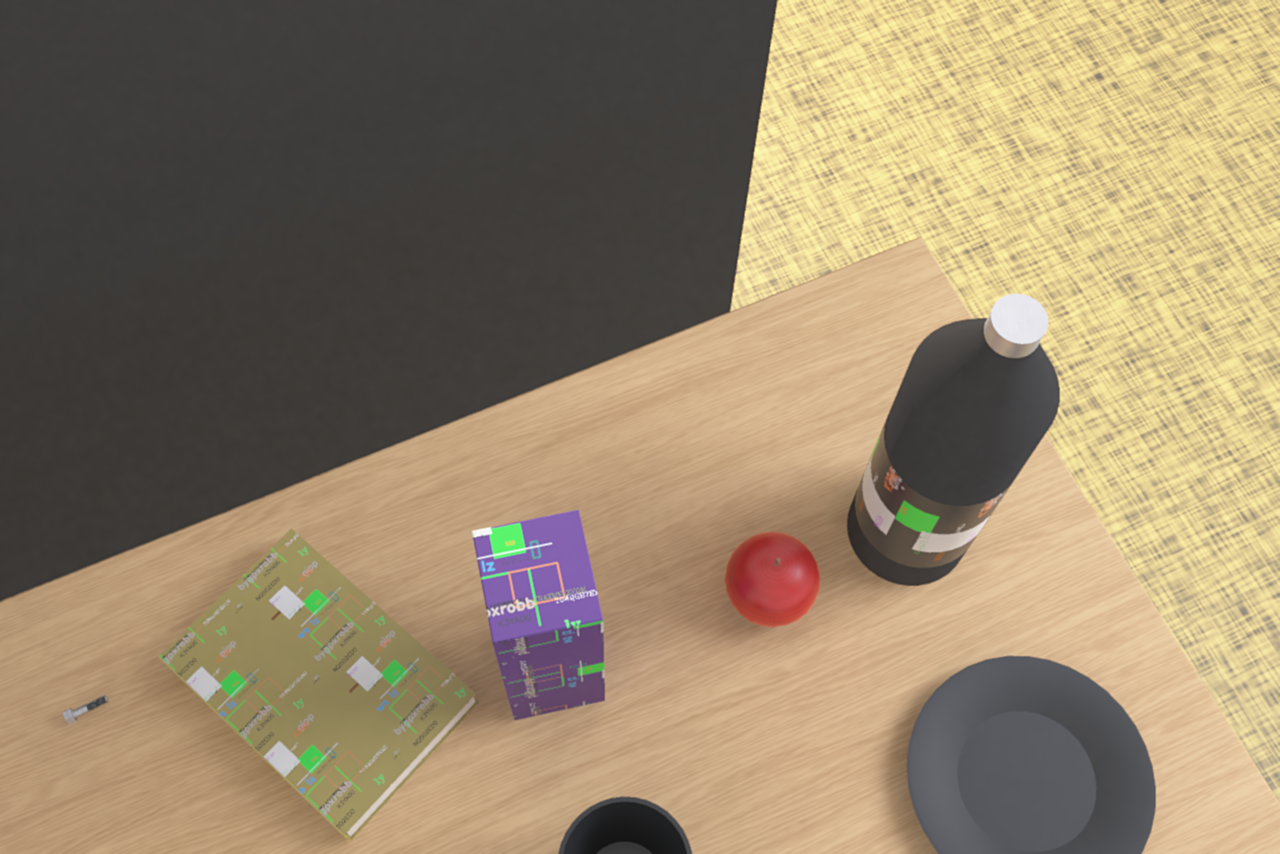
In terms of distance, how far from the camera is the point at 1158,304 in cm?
188.5

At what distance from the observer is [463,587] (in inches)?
39.08

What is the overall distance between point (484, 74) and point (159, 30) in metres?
0.277

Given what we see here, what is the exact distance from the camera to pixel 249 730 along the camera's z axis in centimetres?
92.3

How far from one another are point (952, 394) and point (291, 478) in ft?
3.366

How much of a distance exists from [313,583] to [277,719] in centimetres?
9.6

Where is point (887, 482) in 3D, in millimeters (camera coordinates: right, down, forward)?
(157, 35, 887)

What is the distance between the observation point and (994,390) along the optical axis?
76.1cm

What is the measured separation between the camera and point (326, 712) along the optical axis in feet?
3.047

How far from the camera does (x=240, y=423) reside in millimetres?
1465

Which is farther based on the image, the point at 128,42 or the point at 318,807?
the point at 128,42

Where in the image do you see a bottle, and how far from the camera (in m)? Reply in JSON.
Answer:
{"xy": [954, 442], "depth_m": 0.788}

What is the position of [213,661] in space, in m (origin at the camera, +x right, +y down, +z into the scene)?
(-0.287, 0.158, 0.942)

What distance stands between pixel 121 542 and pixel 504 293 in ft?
1.736

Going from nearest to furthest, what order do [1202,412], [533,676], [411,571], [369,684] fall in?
[533,676]
[369,684]
[411,571]
[1202,412]

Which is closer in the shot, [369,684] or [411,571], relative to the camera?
[369,684]

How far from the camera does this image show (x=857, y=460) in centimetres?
103.9

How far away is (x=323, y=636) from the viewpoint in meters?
0.950

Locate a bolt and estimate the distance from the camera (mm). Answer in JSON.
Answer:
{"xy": [83, 709], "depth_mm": 944}
